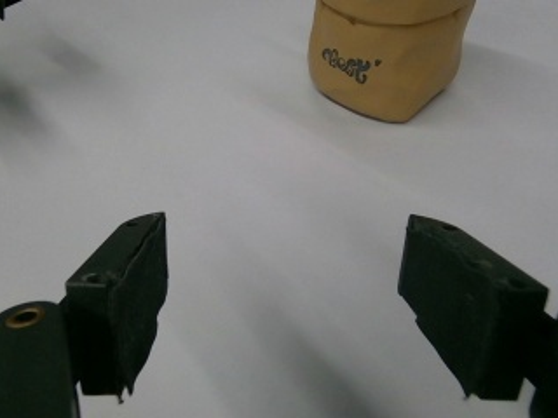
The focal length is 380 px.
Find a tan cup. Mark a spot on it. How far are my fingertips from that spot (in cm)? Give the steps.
Where the fingertips would meet: at (277, 230), depth ~ 11.2 cm
Tan cup: at (384, 42), depth ~ 18.1 cm
Forward = object depth - fingertip depth = 18.1 - 11.2 = 6.9 cm
Right of the fingertips ~ 5.7 cm
Down from the fingertips ~ -8.6 cm
Total distance = sqrt(forward**2 + right**2 + down**2) = sqrt(6.9**2 + 5.7**2 + (-8.6)**2) = 12.4 cm
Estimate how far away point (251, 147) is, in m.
0.228
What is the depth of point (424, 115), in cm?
21.5
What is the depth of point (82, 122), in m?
0.283
